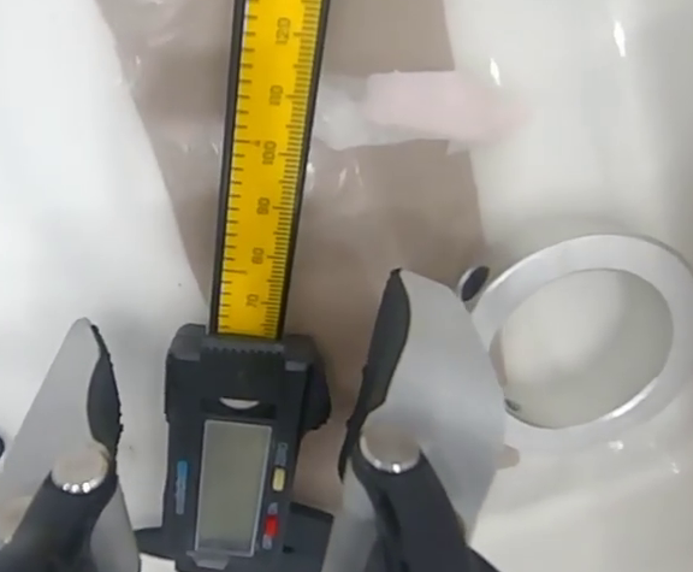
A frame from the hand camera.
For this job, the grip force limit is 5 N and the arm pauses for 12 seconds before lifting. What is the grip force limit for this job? 5 N
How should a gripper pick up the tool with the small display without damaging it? Grip it gently by its solid body and avoid pressing on the screen or buttons.
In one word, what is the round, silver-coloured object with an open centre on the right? Ring
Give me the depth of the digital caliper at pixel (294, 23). 0.099 m
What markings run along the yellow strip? Black numbers and graduation lines
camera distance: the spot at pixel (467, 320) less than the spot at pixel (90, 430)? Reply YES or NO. NO
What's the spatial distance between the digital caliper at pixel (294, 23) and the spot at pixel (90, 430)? 0.075 m
